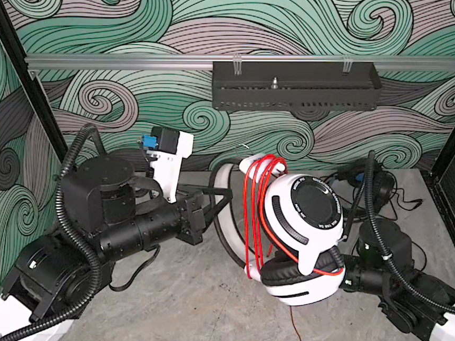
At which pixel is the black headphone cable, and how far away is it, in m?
(419, 202), 1.176 m
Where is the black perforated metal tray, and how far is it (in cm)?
(317, 86), 98.9 cm
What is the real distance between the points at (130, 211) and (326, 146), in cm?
91.5
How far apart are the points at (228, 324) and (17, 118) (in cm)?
75.2
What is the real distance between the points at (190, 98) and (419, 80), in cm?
63.6
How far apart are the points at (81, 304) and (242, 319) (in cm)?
60.0
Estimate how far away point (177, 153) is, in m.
0.483
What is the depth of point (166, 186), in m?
0.484
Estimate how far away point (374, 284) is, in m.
0.588
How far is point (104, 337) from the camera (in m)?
0.896
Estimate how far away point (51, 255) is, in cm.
39.1
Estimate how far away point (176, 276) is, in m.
1.006
